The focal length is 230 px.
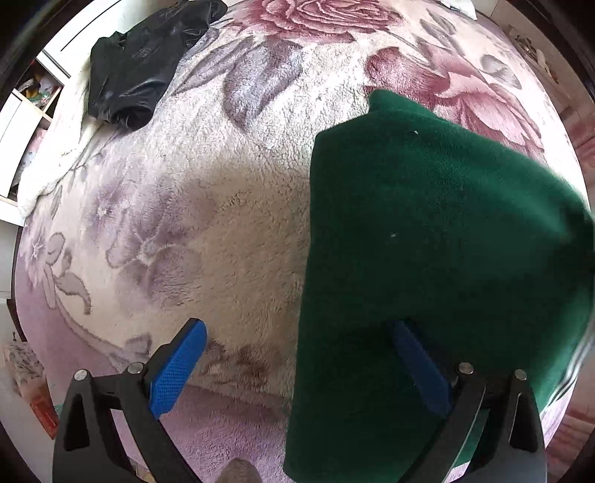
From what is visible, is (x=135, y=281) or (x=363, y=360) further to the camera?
(x=135, y=281)

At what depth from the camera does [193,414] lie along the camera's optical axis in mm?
180

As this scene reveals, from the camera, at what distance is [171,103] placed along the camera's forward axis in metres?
0.25

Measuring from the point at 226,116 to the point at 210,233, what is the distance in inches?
5.97

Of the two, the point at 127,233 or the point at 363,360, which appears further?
the point at 127,233

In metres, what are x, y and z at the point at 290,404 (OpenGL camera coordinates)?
(-0.008, -0.143, -0.180)

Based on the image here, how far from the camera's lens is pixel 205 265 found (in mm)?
204

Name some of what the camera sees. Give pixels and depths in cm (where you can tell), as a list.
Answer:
- black garment (145, 66)
- green garment (427, 230)
- floral blanket (223, 223): 21.0 cm

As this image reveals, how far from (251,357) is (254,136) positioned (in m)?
0.23

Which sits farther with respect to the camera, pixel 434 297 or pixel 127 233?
pixel 127 233

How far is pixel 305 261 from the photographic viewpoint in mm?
201

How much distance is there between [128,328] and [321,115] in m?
0.33

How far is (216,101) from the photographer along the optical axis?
0.24m

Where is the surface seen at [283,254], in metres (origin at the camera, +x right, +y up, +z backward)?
(-0.014, -0.001, -0.203)

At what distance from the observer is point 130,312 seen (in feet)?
0.66

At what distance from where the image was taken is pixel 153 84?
0.733 feet

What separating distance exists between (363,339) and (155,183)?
267 mm

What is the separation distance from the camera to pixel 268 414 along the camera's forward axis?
0.18 meters
